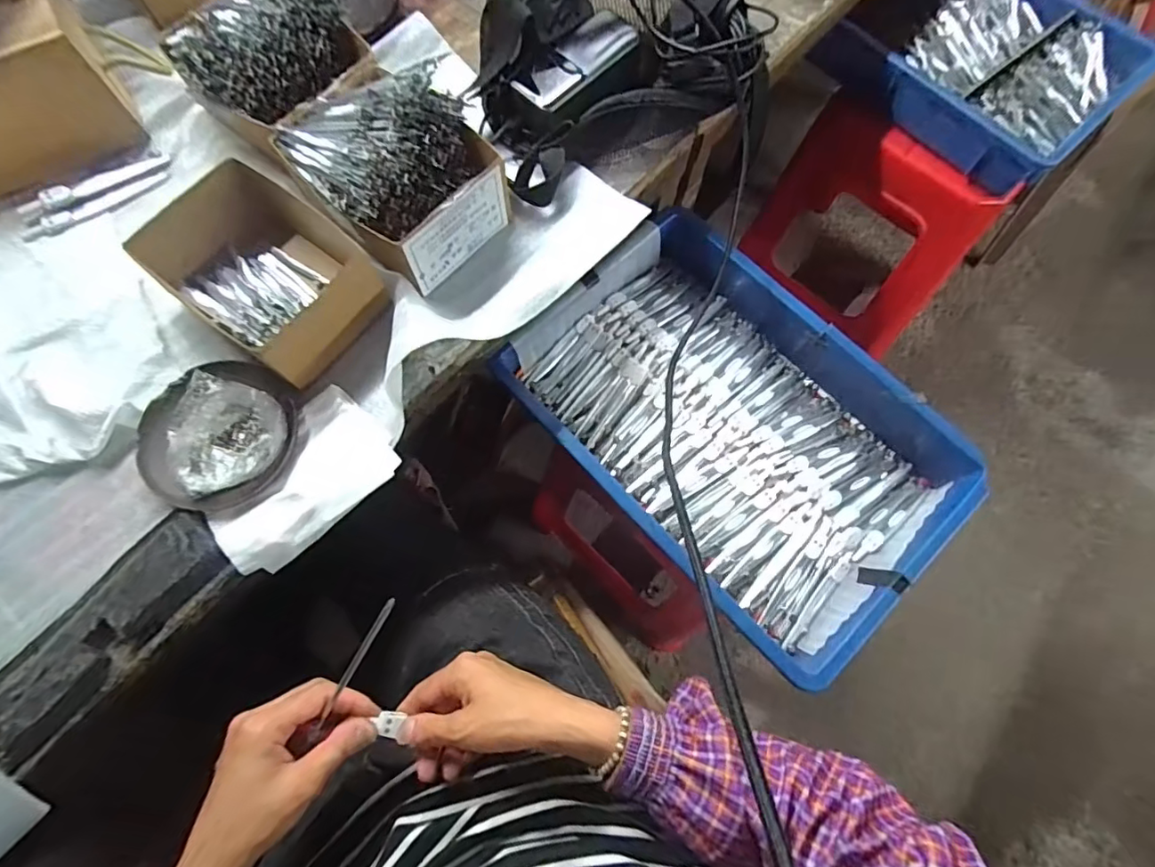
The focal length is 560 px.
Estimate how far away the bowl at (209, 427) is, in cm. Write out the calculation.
Opposite edges: (137, 441), (302, 441)
Actual span: about 12.7 cm
Apparent span = 302 - 137 = 165 px
Distance from the camera = focal length * actual span / apparent span = 560 * 12.7 / 165 = 43.1 cm
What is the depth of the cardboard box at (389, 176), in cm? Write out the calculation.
Opposite edges: (316, 98), (441, 284)
Actual span: about 18.9 cm
Apparent span = sqrt((441 - 316)^2 + (284 - 98)^2) = 224 px
Distance from the camera = focal length * actual span / apparent span = 560 * 18.9 / 224 = 47.2 cm
